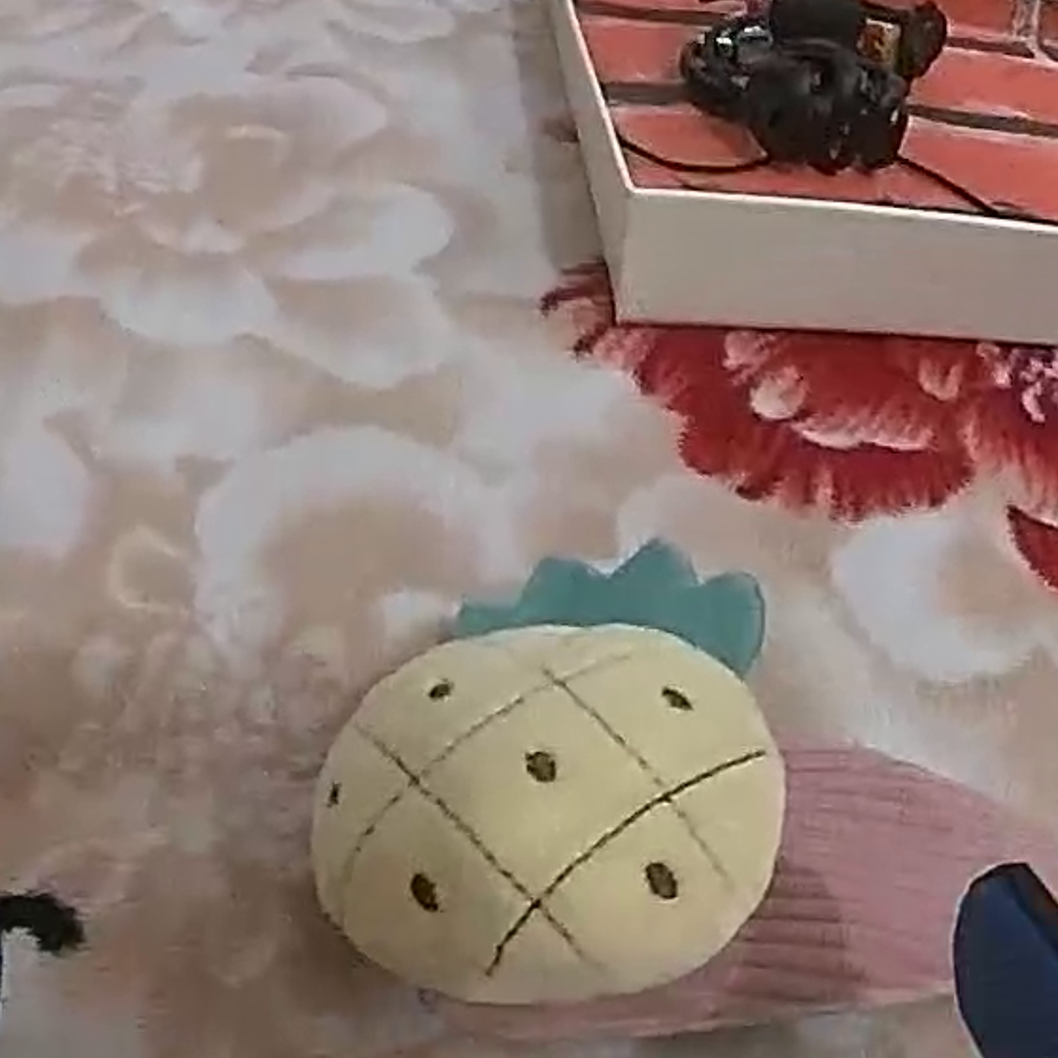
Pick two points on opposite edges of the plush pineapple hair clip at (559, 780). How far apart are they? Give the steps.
Physical size ≈ 5.9 cm
Opposite edges: (313, 816), (777, 749)
Size in pixels = √((777 − 313)² + (816 − 749)²) = 469 px
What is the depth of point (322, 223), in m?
0.29
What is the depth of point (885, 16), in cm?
35.9
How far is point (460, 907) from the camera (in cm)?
12.9
